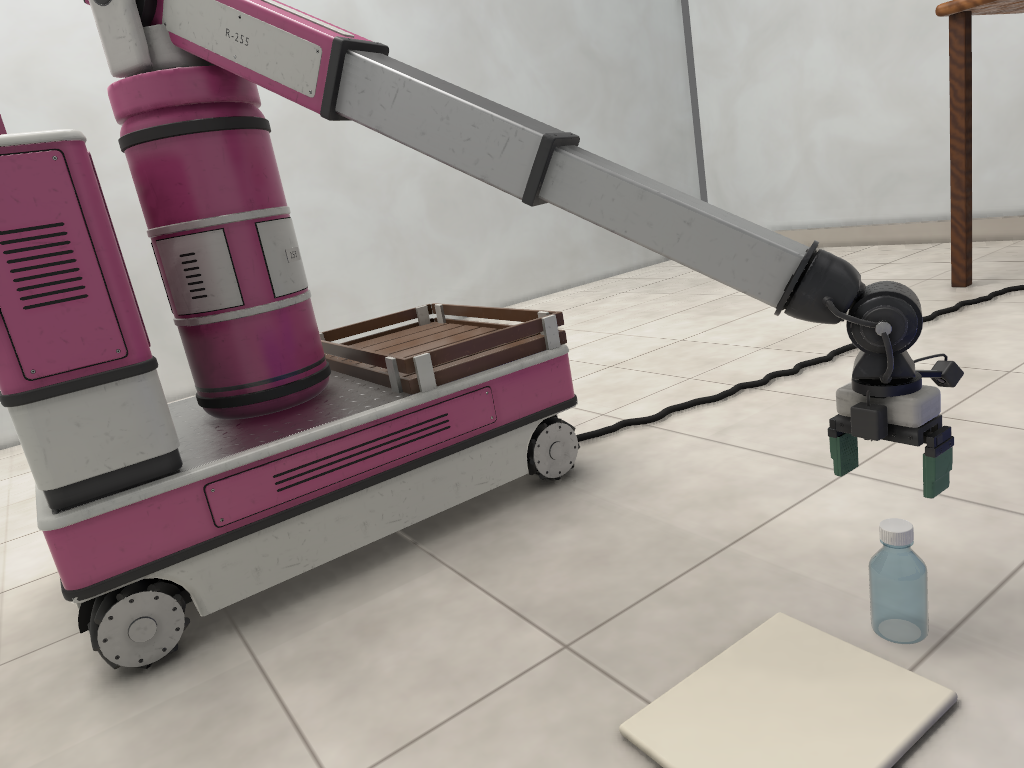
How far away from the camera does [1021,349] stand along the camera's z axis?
1595 mm

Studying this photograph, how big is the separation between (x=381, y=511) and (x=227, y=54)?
70.8cm

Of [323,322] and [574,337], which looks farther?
[323,322]

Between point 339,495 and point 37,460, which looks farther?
point 339,495

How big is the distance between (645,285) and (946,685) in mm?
2753

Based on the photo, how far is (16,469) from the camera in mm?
2101

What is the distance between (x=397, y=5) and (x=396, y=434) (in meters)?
2.489

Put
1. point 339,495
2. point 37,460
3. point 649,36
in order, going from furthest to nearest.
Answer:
point 649,36
point 339,495
point 37,460

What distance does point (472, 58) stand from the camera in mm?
3180

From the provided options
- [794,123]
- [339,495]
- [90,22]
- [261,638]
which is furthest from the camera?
[794,123]

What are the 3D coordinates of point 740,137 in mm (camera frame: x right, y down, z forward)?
(1217, -1313, 3783)

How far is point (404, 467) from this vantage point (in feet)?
3.723

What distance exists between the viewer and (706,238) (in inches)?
31.69

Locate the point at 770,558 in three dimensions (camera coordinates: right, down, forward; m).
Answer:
(0.352, 0.238, 0.967)

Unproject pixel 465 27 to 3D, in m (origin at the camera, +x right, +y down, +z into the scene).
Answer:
(-0.206, -1.577, 3.142)

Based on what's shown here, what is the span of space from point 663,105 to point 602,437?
292.1cm

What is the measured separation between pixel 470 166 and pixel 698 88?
3.469 m

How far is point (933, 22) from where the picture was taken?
2.900 metres

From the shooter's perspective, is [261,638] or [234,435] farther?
[234,435]

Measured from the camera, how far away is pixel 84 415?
0.896 metres

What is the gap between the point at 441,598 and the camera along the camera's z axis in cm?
101.4

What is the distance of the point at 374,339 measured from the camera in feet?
5.315

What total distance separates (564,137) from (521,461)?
59.9 centimetres
